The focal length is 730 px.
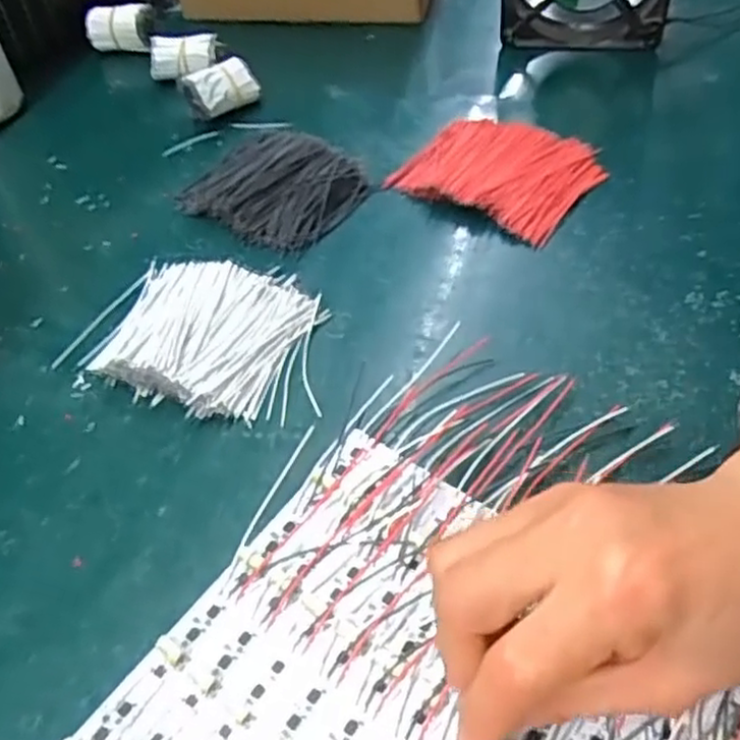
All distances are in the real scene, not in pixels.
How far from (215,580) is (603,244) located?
280 mm

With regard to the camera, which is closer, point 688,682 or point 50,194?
point 688,682

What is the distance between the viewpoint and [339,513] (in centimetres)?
31.9

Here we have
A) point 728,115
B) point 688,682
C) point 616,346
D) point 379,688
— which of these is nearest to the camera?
point 688,682

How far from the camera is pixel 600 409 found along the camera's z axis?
34.5cm

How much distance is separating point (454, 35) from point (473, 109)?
0.418ft

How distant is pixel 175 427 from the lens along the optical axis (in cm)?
36.7

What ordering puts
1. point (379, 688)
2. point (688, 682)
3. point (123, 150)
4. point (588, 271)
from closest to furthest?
point (688, 682) → point (379, 688) → point (588, 271) → point (123, 150)

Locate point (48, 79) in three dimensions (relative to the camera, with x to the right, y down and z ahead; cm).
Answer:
(-28.6, -25.8, 65.0)

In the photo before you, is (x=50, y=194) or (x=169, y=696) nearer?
(x=169, y=696)

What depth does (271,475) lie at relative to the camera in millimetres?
342

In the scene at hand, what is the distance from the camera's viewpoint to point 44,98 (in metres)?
0.616

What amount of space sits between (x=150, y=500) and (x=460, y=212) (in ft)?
0.812

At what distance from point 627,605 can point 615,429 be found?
0.489ft

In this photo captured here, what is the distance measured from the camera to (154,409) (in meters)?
0.375

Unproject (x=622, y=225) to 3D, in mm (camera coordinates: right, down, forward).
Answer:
(148, -85, 430)

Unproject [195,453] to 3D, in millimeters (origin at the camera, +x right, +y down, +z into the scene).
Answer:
(-85, 41, 358)

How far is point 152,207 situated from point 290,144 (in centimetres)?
10.2

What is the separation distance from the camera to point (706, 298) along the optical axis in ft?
1.259

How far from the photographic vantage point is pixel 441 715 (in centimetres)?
26.2

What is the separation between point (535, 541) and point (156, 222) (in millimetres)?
349

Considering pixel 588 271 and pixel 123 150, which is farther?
pixel 123 150

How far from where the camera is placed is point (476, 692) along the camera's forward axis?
21.9 cm
